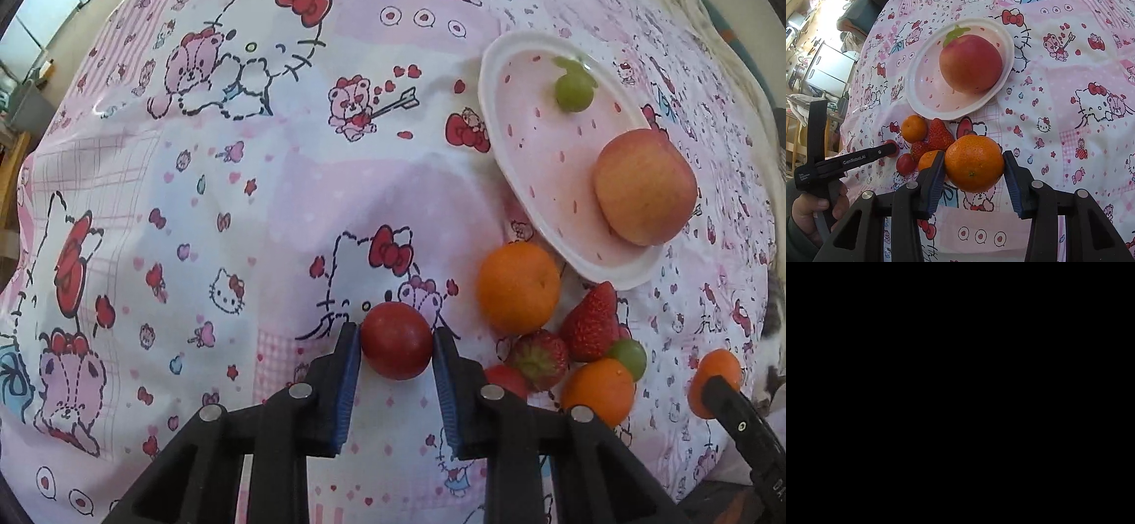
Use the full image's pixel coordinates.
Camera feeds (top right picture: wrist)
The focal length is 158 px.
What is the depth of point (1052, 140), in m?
0.155
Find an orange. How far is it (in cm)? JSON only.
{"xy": [974, 163], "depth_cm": 9.4}
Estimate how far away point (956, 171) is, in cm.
9.5
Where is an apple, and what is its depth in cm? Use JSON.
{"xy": [971, 64], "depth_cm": 17.5}
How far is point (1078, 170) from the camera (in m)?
0.126
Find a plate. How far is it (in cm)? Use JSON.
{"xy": [920, 101], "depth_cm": 25.2}
